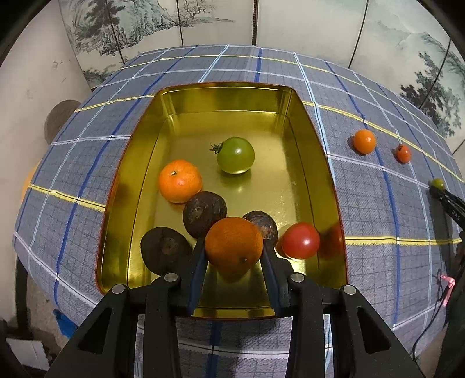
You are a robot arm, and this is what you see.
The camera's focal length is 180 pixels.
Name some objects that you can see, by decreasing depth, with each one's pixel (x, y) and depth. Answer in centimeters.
gold metal tray: [289, 179]; 18.2 cm
green tomato: [236, 155]; 15.9 cm
red tomato: [301, 240]; 12.6 cm
red tomato: [332, 243]; 11.8 cm

